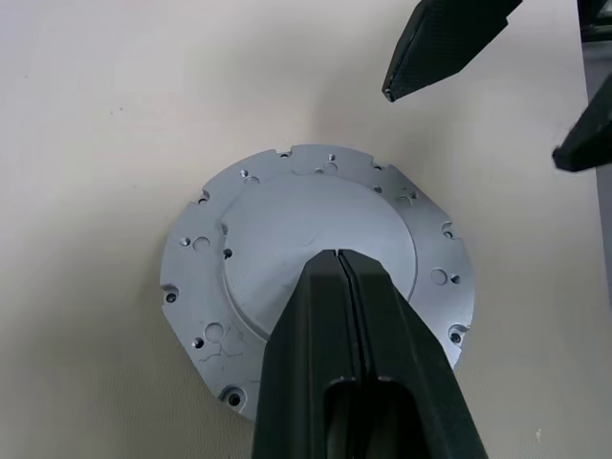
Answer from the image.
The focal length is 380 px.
Prompt: please estimate depth for the lid located at (288, 220)
A) 0.518 metres B) 0.248 metres C) 0.119 metres
Response: C) 0.119 metres

Prompt: checking depth order, pixel (369, 288) or pixel (388, 232) nearer the camera?
A) pixel (388, 232) B) pixel (369, 288)
Response: B) pixel (369, 288)

Prompt: Which is the more faraway one, pixel (140, 255) or pixel (236, 237)?
A) pixel (236, 237) B) pixel (140, 255)
Response: B) pixel (140, 255)

